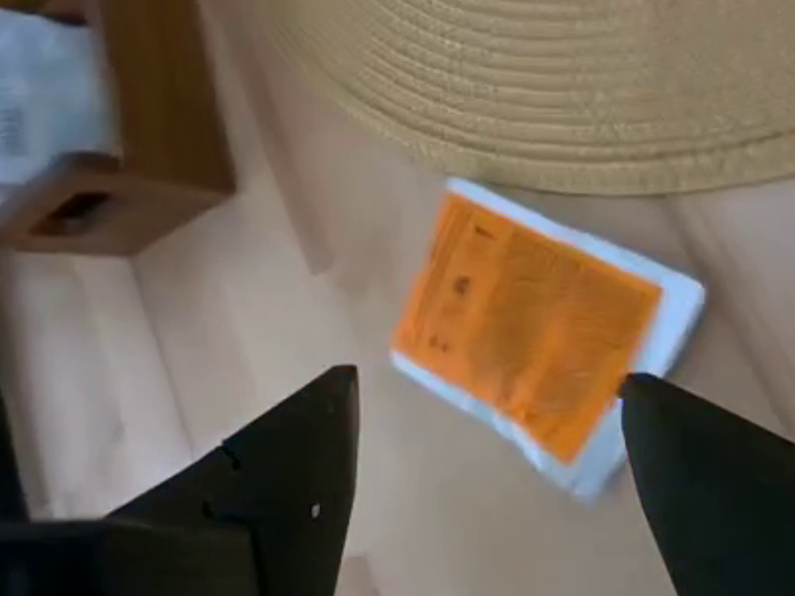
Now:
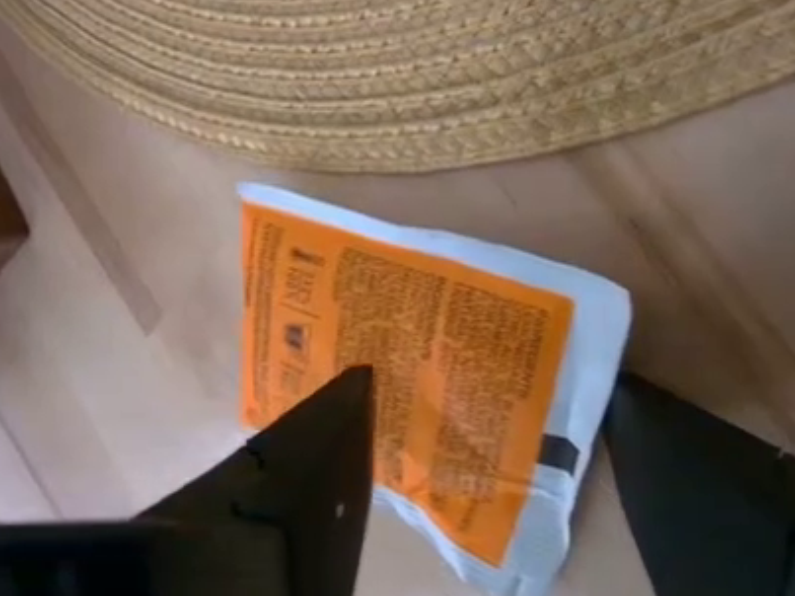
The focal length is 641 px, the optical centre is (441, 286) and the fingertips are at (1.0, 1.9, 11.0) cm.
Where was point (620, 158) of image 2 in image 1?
[689, 206]
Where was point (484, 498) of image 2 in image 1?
[569, 417]
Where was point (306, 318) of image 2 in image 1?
[474, 274]
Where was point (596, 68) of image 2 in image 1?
[685, 150]
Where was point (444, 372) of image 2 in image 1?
[565, 324]
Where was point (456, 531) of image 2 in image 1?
[542, 439]
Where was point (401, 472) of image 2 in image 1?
[512, 393]
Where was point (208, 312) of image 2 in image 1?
[372, 265]
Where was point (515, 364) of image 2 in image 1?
[616, 325]
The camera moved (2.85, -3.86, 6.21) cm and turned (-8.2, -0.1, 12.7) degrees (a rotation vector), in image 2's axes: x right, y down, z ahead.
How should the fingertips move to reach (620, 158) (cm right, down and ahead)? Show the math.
In image 1: (689, 206)
Lens distortion: small
With the camera's turn undone = (689, 206) rotated by (8.2, 0.1, -12.7) degrees = (664, 56)
Disparity in y = 56 - 158 = -102 px
Pixels from centre = 56 - 286 = -230 px
Depth = (focal length * move down - pixels from centre * move ahead) / disparity = (641 * (-3.86) - (-230) * 6.21) / (-102) = (-2474.26 - (-1428.3)) / (-102) = -1045.96 / (-102) = 10.3 cm
Right of the camera = (x - centre x) * depth / focal length = (620 - 441) * 10.3 / 641 = 2.9 cm
Down from the camera = (y - centre y) * depth / focal length = (158 - 286) * 10.3 / 641 = -2.1 cm
Offset = (right, down, depth) - fingertips = (2.9, -2.1, 10.3) - (1.0, 1.9, 11.0) = (1.9, -4.0, -0.7) cm
Would closing now pinch that exact spot? no
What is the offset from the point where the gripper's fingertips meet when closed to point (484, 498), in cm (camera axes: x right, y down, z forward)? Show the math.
In image 1: (569, 417)
Lens distortion: small
With the camera's turn undone = (569, 417) rotated by (8.2, 0.1, -12.7) degrees = (583, 294)
Disparity in y = 294 - 498 = -204 px
Pixels from centre = 294 - 286 = 8 px
Depth = (focal length * move down - pixels from centre * move ahead) / disparity = (641 * (-3.86) - 8 * 6.21) / (-204) = (-2474.26 - 49.68) / (-204) = -2523.94 / (-204) = 12.4 cm
Right of the camera = (x - centre x) * depth / focal length = (484 - 441) * 12.4 / 641 = 0.8 cm
Down from the camera = (y - centre y) * depth / focal length = (498 - 286) * 12.4 / 641 = 4.1 cm
Offset = (right, down, depth) - fingertips = (0.8, 4.1, 12.4) - (1.0, 1.9, 11.0) = (-0.2, 2.2, 1.4) cm
Would closing now pinch that exact spot? no
